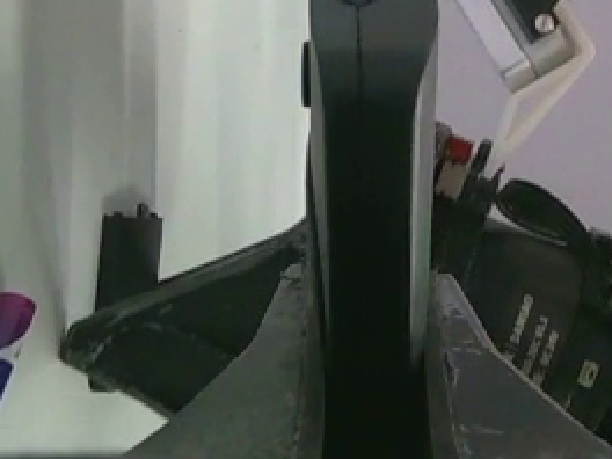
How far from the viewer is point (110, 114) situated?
30.2 centimetres

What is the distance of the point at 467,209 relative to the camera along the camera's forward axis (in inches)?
9.87

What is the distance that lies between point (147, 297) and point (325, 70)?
19.6 cm

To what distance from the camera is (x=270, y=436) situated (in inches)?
3.64

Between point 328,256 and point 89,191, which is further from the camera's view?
point 89,191

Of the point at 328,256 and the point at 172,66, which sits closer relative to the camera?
the point at 328,256

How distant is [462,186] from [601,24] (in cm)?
55.3

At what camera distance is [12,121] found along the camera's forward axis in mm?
244

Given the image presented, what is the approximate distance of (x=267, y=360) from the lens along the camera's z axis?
114 mm

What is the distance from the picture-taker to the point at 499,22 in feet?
0.855

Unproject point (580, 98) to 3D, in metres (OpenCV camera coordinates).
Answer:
(0.236, -0.113, 0.755)

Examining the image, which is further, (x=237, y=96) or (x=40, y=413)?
(x=237, y=96)

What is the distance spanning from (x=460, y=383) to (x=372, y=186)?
2.7cm

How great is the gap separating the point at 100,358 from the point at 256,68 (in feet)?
0.721

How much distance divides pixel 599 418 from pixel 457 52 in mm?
553

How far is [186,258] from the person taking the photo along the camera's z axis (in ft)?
1.260

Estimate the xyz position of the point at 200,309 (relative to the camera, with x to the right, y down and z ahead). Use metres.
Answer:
(-0.031, 0.023, 0.275)

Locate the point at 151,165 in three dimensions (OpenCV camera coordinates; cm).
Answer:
(-5.6, -2.4, 33.9)

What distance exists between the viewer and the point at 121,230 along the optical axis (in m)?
0.309

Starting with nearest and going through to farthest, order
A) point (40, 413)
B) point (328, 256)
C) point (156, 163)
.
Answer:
point (328, 256), point (40, 413), point (156, 163)

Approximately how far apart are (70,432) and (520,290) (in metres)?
0.146

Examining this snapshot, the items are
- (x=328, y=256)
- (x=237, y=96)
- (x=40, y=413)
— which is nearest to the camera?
(x=328, y=256)

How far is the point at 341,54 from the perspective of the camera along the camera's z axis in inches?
3.63
